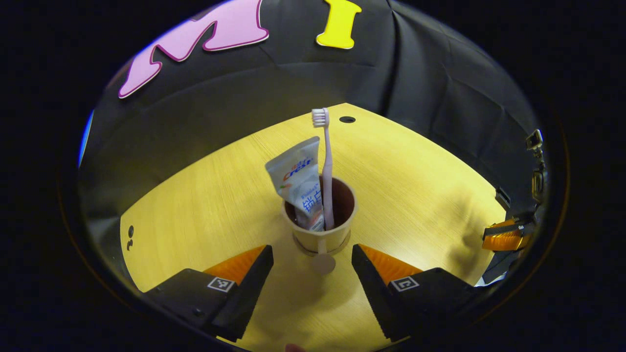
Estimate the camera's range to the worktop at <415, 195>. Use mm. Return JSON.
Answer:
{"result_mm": 252}
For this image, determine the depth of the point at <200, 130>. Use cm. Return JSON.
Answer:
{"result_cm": 30.8}
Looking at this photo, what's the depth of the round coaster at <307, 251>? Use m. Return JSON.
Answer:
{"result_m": 0.204}
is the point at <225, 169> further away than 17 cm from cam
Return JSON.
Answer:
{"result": true}
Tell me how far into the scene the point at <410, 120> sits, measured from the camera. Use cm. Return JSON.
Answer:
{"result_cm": 60.2}
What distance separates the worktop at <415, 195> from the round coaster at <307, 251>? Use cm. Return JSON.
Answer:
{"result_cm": 22.6}
